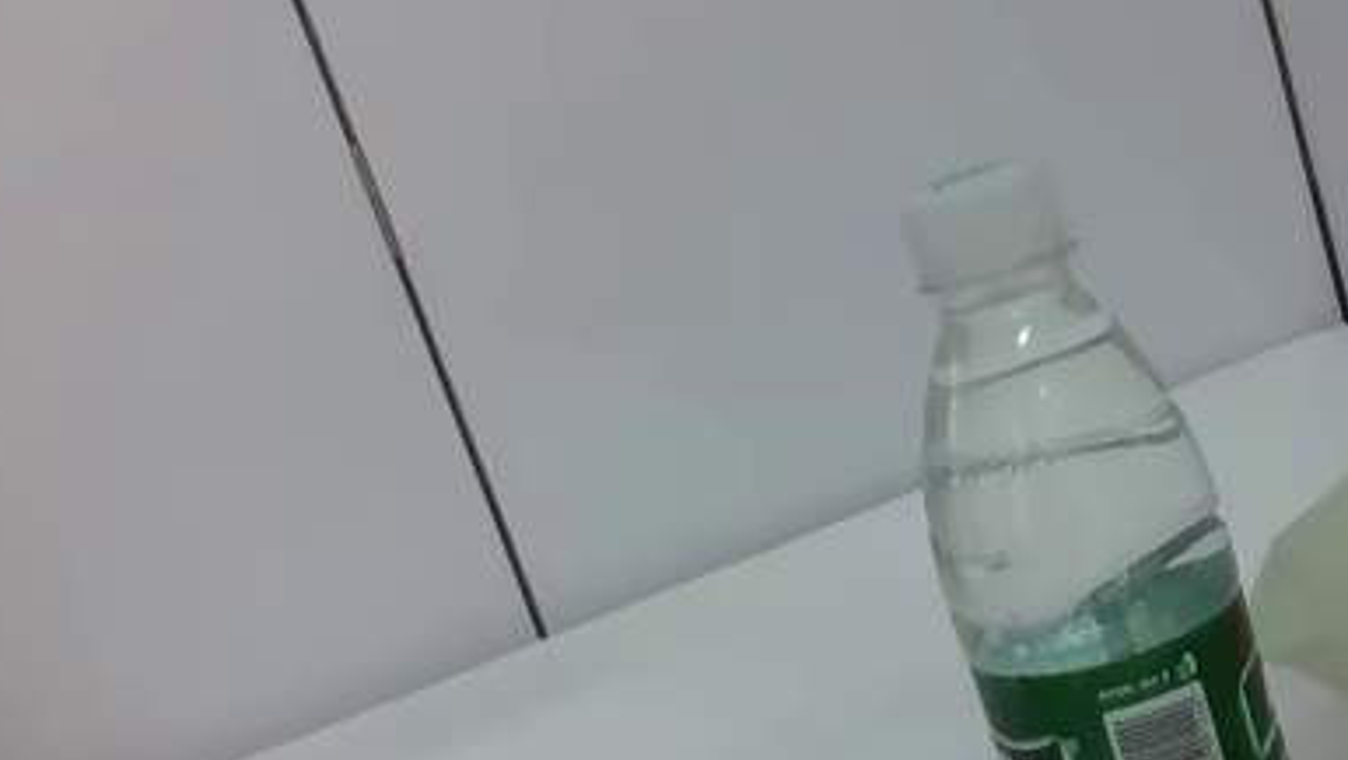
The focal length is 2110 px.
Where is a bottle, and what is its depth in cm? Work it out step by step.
Location: (1090, 583)
Edges: (958, 626), (1229, 545)
Span in the image = √((1229 − 958)² + (626 − 545)²) = 283 px
Real span ≈ 5.8 cm
Depth = focal length × real span ÷ span in the image = 2110 × 5.8 ÷ 283 = 43.2 cm
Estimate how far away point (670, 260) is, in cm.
90.2
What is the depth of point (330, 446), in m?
0.86
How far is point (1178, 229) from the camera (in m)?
0.98
